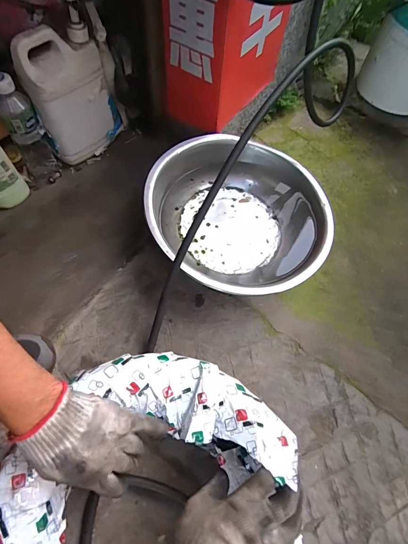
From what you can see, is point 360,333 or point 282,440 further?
point 360,333

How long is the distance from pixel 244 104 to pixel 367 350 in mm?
611

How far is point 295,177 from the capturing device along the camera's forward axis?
0.645 meters

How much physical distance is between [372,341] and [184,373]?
16.88 inches

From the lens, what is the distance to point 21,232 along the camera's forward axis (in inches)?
23.96

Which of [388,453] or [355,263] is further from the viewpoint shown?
[355,263]

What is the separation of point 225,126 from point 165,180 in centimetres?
21.4

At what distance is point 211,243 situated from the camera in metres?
0.616

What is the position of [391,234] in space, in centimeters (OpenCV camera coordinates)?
(47.2, -9.5, 77.4)

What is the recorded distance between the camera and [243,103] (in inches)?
28.10

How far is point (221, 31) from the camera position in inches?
20.15

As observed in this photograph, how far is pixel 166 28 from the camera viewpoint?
0.570m

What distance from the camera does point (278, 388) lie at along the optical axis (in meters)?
0.541

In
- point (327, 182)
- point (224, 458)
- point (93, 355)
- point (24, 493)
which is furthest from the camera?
point (327, 182)

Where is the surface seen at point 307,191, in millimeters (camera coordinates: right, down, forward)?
(213, -167, 634)

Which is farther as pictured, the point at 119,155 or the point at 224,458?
the point at 119,155

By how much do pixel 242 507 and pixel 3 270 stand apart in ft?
1.769

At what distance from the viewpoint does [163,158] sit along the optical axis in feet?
1.937

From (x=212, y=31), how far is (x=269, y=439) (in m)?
0.626

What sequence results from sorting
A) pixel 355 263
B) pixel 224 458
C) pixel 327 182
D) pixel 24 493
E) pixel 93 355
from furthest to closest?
pixel 327 182 > pixel 355 263 > pixel 93 355 > pixel 224 458 > pixel 24 493

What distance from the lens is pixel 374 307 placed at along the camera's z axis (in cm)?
67.0

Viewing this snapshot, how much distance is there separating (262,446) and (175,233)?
1.299ft

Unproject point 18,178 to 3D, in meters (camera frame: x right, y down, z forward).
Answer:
(-0.370, -0.187, 0.611)
